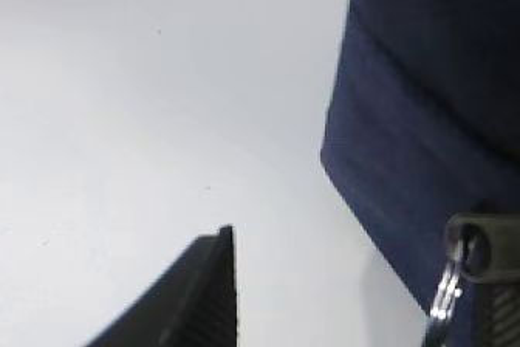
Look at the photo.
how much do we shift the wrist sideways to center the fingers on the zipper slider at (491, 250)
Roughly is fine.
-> right: 0.02 meters
